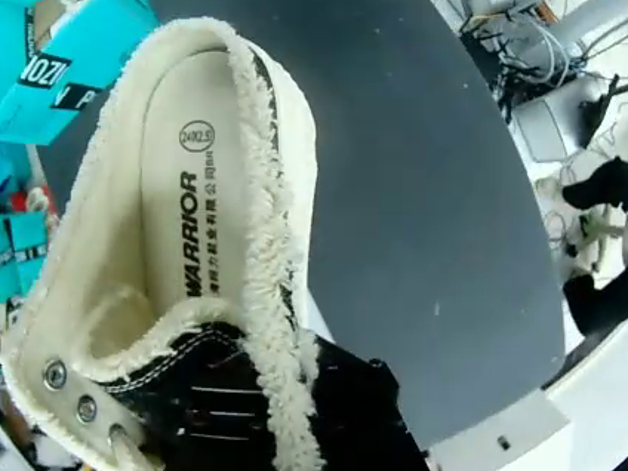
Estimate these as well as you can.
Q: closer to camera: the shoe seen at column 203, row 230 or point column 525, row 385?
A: The shoe seen at column 203, row 230
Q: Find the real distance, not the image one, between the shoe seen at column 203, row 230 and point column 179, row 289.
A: 0.026 meters
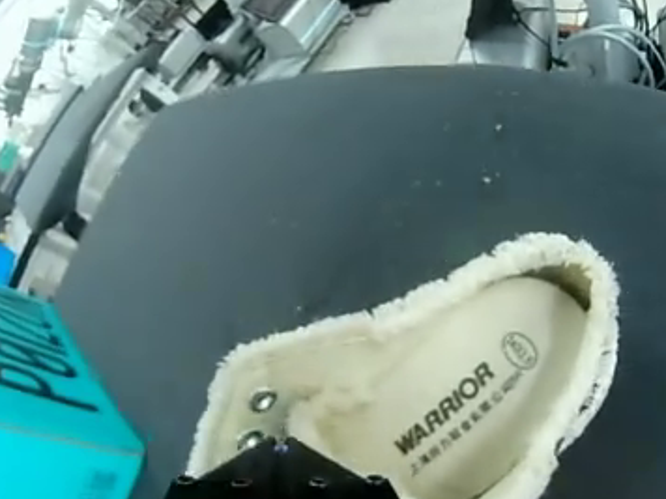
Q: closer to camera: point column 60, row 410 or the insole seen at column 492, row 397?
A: The insole seen at column 492, row 397
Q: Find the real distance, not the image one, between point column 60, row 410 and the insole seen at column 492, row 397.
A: 0.286 meters
